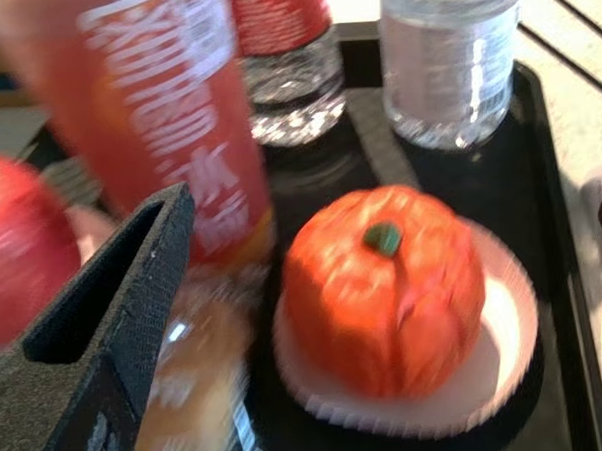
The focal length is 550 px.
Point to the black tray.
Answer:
(562,248)

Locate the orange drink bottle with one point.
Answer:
(150, 104)

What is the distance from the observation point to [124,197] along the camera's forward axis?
8.30 inches

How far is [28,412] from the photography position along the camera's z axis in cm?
7.0

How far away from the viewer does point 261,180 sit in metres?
0.24

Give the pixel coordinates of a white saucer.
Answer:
[510, 333]

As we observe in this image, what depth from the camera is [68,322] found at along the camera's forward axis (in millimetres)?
88
